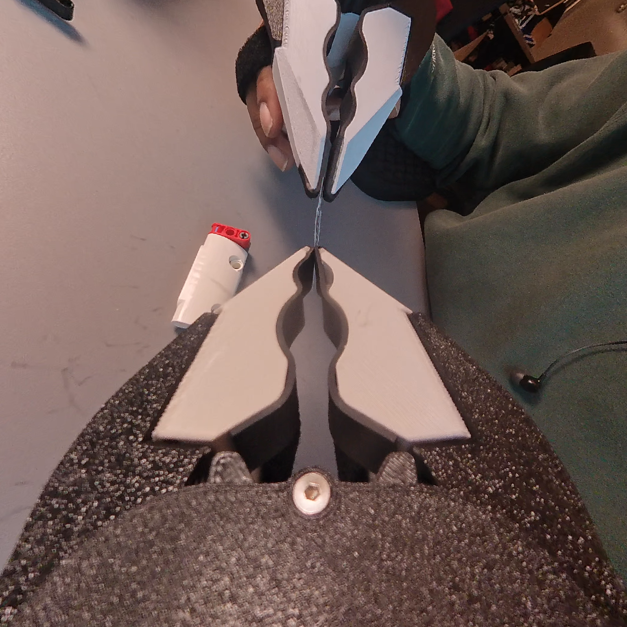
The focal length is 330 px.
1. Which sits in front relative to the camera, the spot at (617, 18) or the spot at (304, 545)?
spot at (304, 545)
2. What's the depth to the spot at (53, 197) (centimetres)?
14.6
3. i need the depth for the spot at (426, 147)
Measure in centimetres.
33.5
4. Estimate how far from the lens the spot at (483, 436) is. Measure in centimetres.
6.6
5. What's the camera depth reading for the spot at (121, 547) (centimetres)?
5.0
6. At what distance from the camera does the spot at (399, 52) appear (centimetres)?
14.6
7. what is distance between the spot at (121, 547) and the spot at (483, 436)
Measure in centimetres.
6.3
